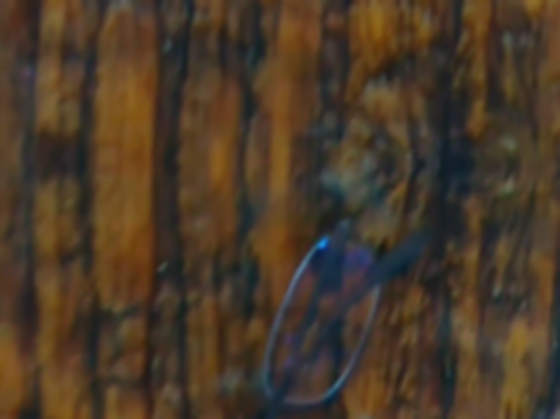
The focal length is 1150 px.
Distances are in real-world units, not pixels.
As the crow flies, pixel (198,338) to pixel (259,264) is 2.8 centimetres.
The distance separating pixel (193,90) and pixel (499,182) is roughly 9.0 centimetres.
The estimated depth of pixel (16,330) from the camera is 33.0 centimetres.
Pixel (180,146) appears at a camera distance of 32.6 centimetres.
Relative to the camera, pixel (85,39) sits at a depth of 32.6 centimetres.
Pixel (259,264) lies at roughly 32.8 centimetres from the camera.
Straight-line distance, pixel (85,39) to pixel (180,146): 4.1 centimetres.
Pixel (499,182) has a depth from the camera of 32.5 centimetres.
